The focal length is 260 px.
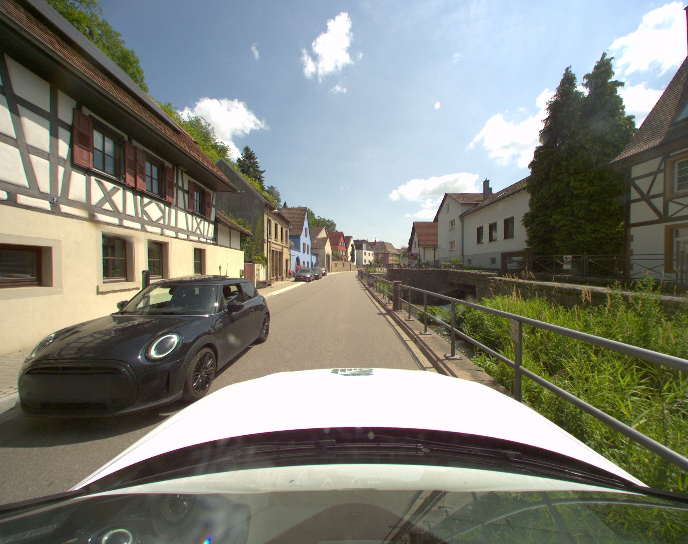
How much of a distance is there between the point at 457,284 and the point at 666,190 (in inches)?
353

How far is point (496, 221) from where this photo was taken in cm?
2391

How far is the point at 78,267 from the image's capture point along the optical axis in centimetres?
540

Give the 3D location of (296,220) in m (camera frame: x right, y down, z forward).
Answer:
(-8.79, -8.42, 43.51)

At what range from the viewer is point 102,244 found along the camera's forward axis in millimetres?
5997

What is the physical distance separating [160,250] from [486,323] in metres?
10.3

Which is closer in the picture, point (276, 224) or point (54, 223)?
point (54, 223)

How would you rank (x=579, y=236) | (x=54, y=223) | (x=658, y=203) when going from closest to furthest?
(x=54, y=223) < (x=658, y=203) < (x=579, y=236)

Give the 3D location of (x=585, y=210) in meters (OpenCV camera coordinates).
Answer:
(13.03, -3.28, 14.18)

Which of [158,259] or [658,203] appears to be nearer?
[158,259]

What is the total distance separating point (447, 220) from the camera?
35.9m

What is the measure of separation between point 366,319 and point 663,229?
1275cm

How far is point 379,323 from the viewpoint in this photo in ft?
25.3

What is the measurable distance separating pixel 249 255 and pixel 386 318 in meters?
15.2

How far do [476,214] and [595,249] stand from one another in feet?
47.6

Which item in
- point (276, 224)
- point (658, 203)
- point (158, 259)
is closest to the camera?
point (158, 259)

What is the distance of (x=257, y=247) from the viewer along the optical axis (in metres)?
22.0

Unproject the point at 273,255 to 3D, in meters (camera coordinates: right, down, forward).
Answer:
(-7.49, -1.49, 25.66)

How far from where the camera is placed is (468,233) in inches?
1172

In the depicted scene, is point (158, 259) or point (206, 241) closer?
point (158, 259)

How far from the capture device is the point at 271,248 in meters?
23.9

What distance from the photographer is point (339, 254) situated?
2738 inches

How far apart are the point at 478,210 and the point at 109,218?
29187 millimetres
